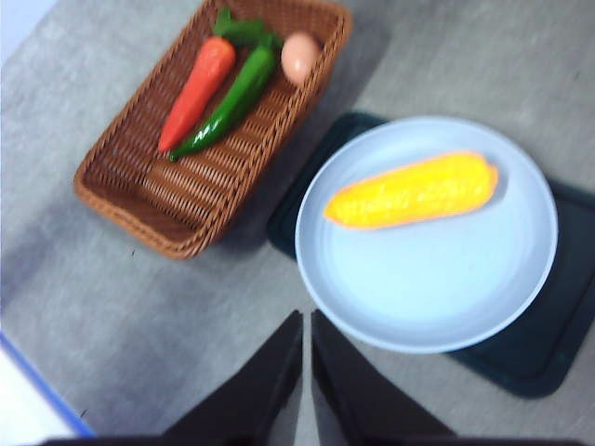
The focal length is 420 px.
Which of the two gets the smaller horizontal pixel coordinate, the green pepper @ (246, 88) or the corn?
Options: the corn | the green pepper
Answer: the green pepper
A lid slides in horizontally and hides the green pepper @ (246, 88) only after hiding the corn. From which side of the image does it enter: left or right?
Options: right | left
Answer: right
